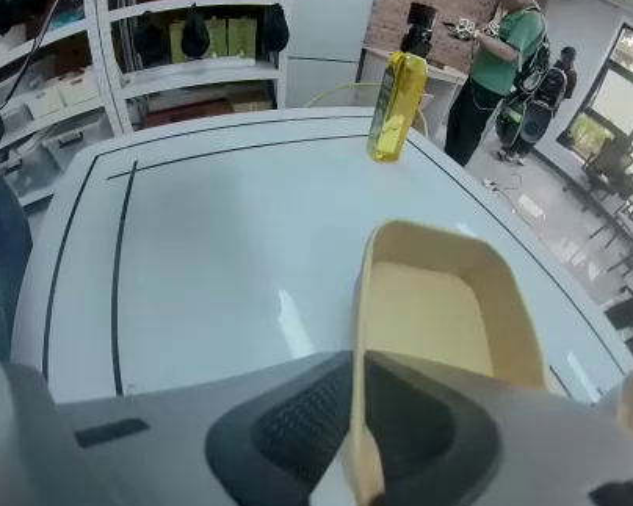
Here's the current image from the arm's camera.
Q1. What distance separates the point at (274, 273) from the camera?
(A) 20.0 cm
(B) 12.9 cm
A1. A

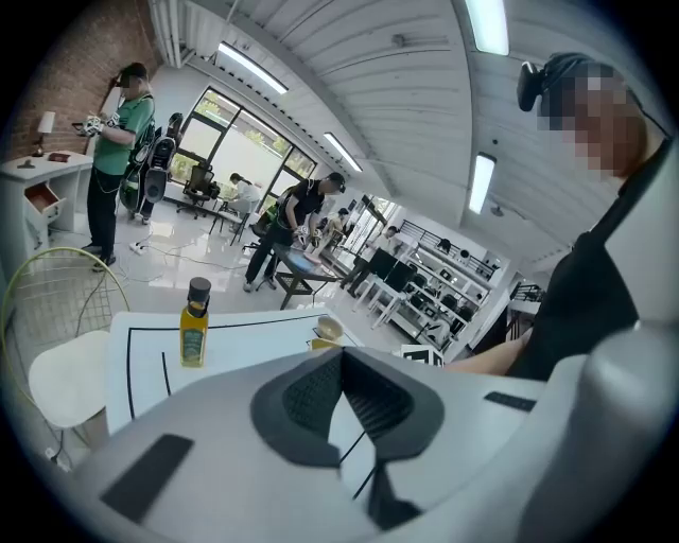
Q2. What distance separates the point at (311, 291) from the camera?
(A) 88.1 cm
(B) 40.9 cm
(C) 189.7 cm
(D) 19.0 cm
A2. C

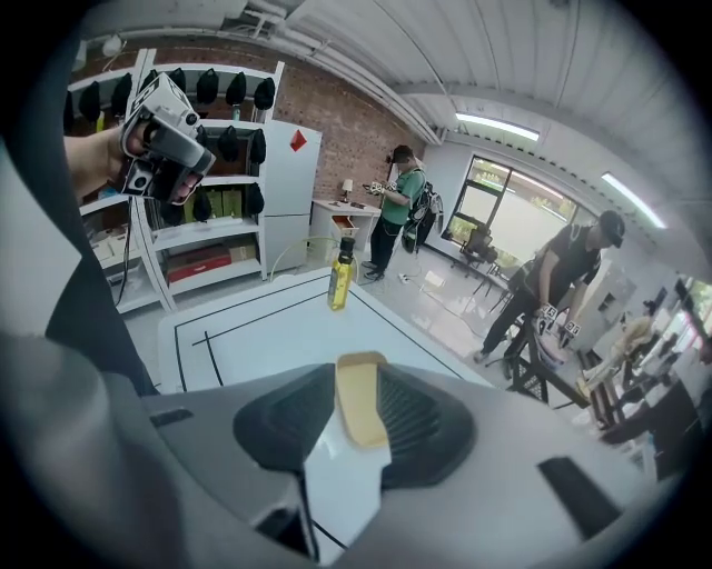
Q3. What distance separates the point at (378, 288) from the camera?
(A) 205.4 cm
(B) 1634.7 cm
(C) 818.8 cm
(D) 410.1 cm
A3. A

